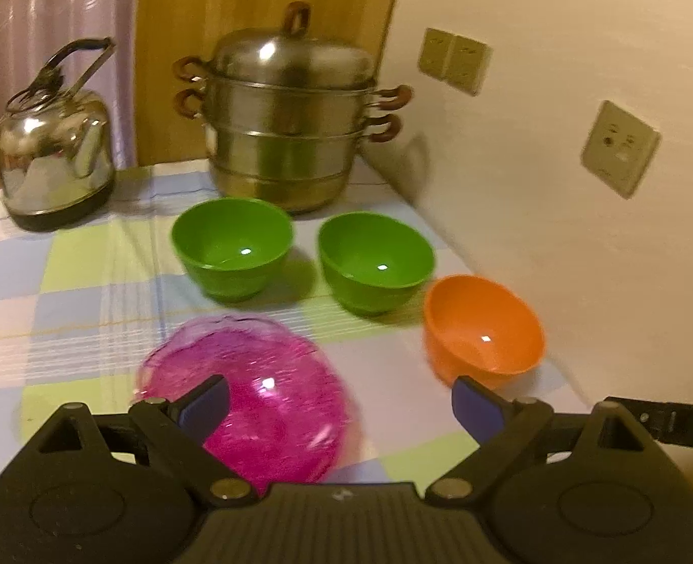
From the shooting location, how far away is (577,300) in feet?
1.385

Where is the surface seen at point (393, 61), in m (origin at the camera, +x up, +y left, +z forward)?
(0.455, -0.097, 0.685)

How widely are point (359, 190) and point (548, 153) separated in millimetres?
372

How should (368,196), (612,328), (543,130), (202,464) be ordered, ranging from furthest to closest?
(368,196) → (543,130) → (612,328) → (202,464)

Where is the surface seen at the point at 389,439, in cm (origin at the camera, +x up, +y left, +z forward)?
(-15.4, -4.2, 34.6)

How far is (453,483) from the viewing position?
6.0 centimetres

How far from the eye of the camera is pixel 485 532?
48 millimetres

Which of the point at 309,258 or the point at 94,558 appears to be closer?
the point at 94,558

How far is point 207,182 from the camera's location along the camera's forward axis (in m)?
0.641

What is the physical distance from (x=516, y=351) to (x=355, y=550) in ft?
1.362

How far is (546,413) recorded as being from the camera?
8.5 cm

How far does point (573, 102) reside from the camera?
1.221 feet

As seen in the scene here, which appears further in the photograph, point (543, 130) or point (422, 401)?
point (543, 130)

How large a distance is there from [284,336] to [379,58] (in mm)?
659

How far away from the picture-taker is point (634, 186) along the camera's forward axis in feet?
1.065

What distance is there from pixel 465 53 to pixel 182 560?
65.5 centimetres

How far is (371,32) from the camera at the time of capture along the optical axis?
2.181 feet
